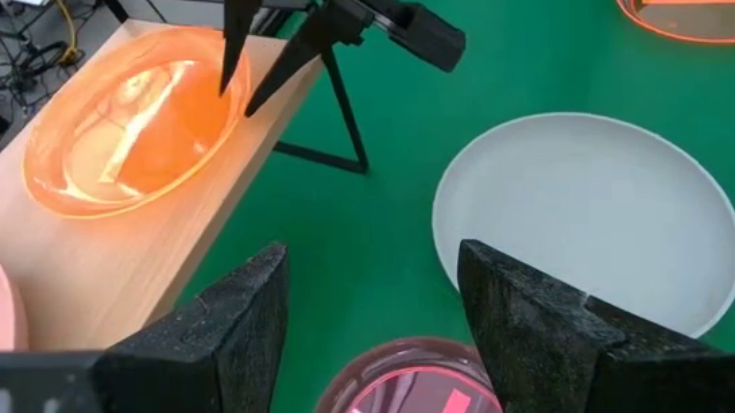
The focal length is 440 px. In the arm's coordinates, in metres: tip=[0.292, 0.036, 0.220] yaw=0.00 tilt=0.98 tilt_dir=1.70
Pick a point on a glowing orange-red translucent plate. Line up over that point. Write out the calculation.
Glowing orange-red translucent plate: pixel (138, 122)
Where the gripper would land: (417, 412)
Offset right in the image ≈ -0.168 m
Offset up in the image ≈ 0.167 m
Image right, in the arm's axes = (cos(yaw), sin(yaw)) = (cos(0.00), sin(0.00)) = (1.000, 0.000)
Image up, in the arm's axes = (-sin(yaw), cos(yaw)) = (0.000, 1.000)
Move = offset right · image right + offset up · image up = -0.168 · (1.000, 0.000) + 0.167 · (0.000, 1.000) = (-0.168, 0.167) m
Target = tip + move = (0.292, 0.036) + (-0.168, 0.167) = (0.124, 0.203) m
Length of the move = √((-0.168)² + 0.167²) = 0.237 m
Lined up before the move (within 0.02 m)? 0.237 ≥ 0.02, so no
